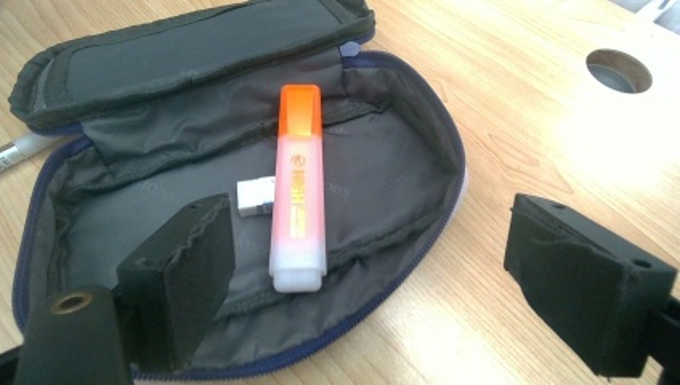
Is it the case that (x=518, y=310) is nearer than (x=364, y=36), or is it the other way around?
(x=518, y=310)

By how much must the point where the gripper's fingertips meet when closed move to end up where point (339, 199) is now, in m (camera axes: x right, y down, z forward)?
(-0.009, -0.002, 0.081)

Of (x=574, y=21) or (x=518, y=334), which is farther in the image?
(x=574, y=21)

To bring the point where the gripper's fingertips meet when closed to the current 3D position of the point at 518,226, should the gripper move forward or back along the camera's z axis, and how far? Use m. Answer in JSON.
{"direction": "back", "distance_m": 0.024}

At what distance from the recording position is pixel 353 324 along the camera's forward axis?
139mm

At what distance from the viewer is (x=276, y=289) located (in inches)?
6.45

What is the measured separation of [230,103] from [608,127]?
0.257m

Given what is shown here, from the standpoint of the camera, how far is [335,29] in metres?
0.212

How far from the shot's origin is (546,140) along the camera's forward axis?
234mm

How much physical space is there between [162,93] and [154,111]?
12 mm

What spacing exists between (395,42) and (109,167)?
0.714 ft

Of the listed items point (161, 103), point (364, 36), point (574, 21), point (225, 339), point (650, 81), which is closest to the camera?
point (225, 339)

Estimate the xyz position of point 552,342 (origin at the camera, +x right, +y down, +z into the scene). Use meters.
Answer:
(0.106, 0.075, 0.172)

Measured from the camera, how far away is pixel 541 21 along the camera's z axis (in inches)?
11.74

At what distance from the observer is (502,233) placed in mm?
199

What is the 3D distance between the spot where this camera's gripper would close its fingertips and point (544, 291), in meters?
0.053

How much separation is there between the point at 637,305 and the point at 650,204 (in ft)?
0.671

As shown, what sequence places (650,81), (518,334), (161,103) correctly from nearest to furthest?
(518,334) < (161,103) < (650,81)

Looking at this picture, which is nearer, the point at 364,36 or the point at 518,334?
the point at 518,334

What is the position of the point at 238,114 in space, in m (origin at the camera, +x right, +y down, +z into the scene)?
(-0.062, -0.047, 0.213)

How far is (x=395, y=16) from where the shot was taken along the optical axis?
29.1cm

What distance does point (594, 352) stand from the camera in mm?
70

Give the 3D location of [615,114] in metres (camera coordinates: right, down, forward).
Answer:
(0.199, -0.056, 0.249)

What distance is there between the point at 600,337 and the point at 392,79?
18.0 cm

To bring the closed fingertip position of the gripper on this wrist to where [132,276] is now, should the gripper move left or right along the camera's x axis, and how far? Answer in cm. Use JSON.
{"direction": "left", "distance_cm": 4.7}

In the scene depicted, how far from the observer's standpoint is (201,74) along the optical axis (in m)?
0.196

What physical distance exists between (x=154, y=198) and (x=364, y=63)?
0.482 feet
